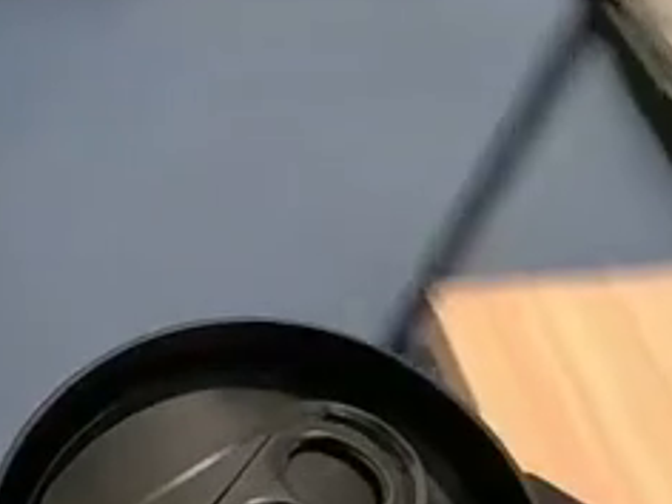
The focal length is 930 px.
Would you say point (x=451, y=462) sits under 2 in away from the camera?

No

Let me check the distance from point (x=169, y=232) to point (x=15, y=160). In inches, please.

~2.9 in

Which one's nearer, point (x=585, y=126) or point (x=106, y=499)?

Point (x=106, y=499)

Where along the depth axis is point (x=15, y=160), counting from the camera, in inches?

~15.3 in

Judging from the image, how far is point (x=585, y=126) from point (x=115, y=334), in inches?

~11.2 in

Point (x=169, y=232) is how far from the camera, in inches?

~15.2 in

